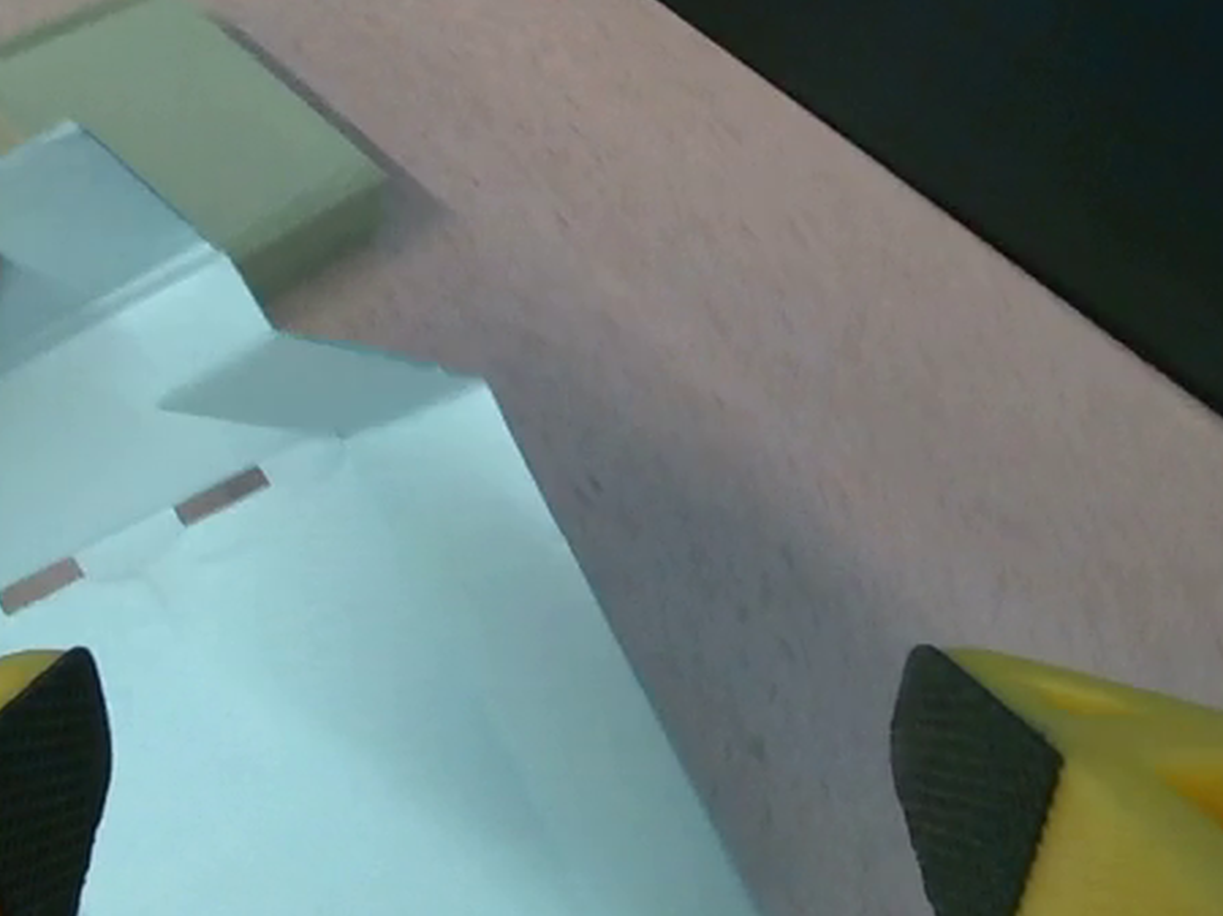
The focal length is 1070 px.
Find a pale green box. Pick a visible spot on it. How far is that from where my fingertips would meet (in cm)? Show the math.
Where the fingertips would meet: pixel (501, 702), depth ~ 9.3 cm
Pale green box: pixel (139, 66), depth ~ 44.9 cm
Forward = object depth - fingertip depth = 44.9 - 9.3 = 35.6 cm
Right of the fingertips ~ -14.7 cm
Down from the fingertips ~ -13.6 cm
Total distance = sqrt(forward**2 + right**2 + down**2) = sqrt(35.6**2 + (-14.7)**2 + (-13.6)**2) = 40.8 cm
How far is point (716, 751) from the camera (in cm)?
35.6
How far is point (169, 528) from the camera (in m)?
0.216
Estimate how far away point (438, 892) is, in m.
0.214
